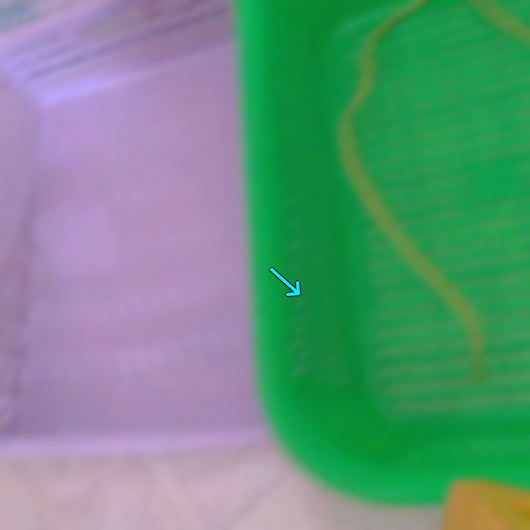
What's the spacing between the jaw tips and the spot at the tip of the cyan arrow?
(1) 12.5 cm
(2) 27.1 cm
(2)
